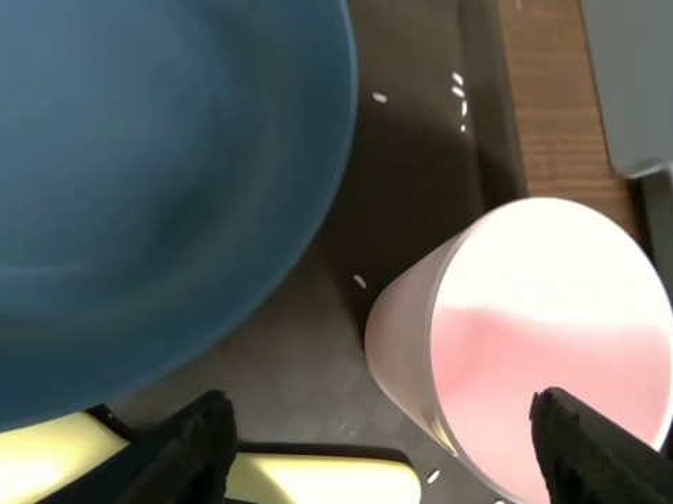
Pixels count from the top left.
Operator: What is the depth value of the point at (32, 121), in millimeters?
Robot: 168 mm
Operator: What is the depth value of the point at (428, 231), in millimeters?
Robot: 196 mm
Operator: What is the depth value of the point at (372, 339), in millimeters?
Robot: 168 mm
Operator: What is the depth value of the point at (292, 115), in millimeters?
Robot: 167 mm
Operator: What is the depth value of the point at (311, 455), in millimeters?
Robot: 169 mm
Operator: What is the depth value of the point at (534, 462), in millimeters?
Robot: 112 mm
